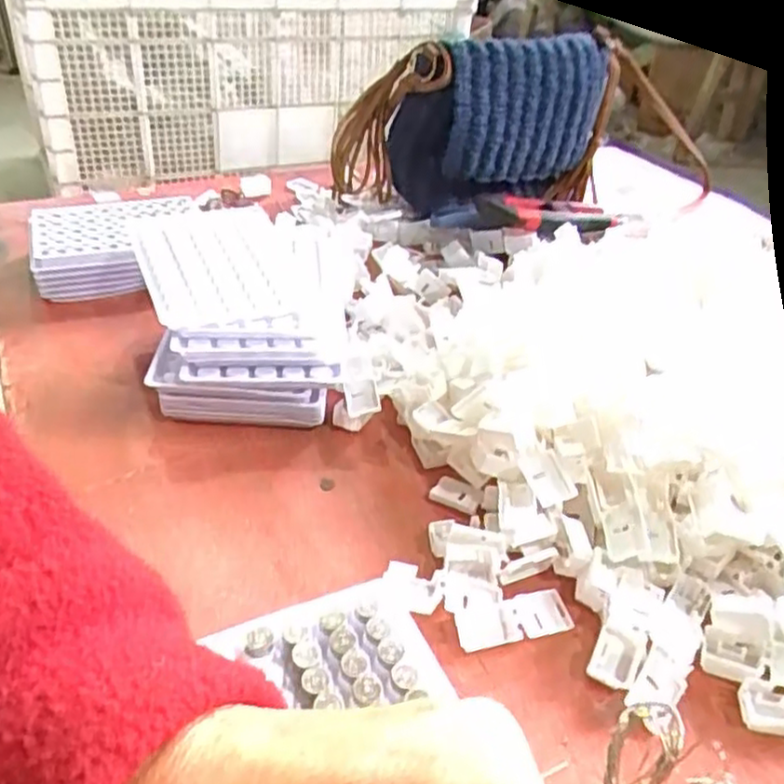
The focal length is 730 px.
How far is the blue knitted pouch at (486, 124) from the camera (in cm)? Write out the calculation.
Opposite edges: (333, 137), (598, 118)
Real span ~ 23.9 cm
Span in pixels = sqrt((598 - 333)**2 + (137 - 118)**2) = 266 px
Depth = focal length * real span / span in pixels = 730 * 23.9 / 266 = 65.6 cm
